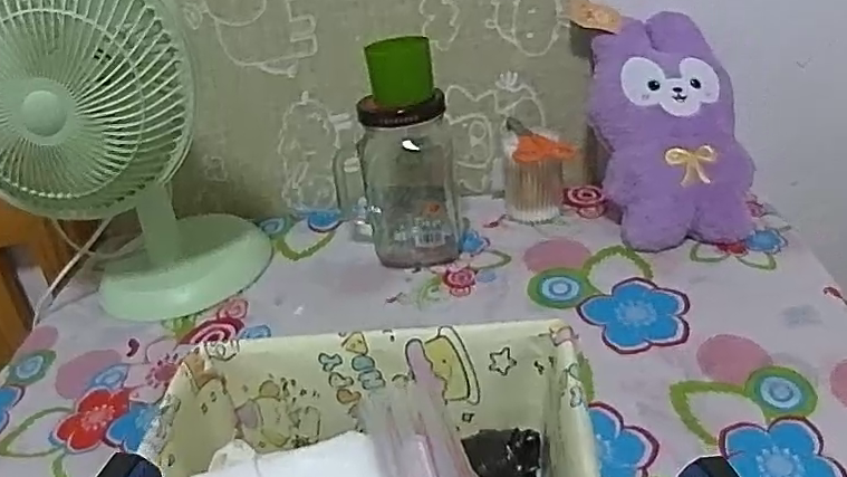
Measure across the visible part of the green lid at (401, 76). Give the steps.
Real size ≈ 5.5 cm
Edge pixels: (394, 37), (407, 105)
Size in pixels = √((407 - 394)² + (105 - 37)²) = 69 px
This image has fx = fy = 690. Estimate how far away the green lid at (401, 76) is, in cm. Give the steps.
Depth = focal length × real size / size in pixels = 690 × 5.5 / 69 = 55.0 cm
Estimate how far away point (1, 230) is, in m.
0.69
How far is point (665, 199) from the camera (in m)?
0.54
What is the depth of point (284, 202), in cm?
71.9
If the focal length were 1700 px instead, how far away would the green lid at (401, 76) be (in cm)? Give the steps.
Depth = focal length × real size / size in pixels = 1700 × 5.5 / 69 = 135.5 cm
